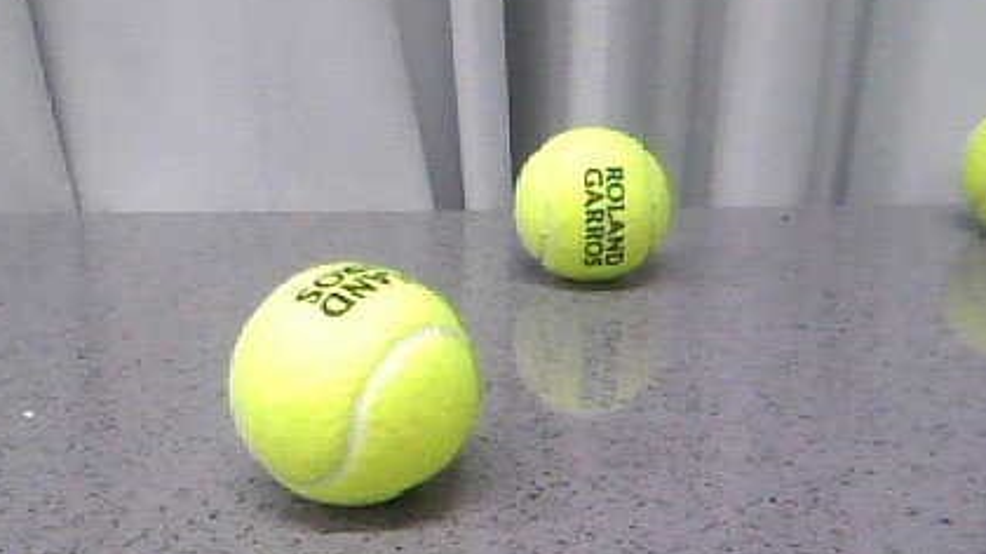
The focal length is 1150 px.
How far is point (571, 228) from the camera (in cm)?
49.0
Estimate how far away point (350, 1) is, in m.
0.607
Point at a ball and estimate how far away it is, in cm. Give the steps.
Position in the image: (353, 386)
Edges: (268, 297), (442, 471)
Size in pixels = sqrt((442 - 268)^2 + (471 - 297)^2) = 246 px
Real size ≈ 6.8 cm
Distance from the camera = focal length * real size / size in pixels = 1150 * 6.8 / 246 = 31.8 cm
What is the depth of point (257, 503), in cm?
33.5
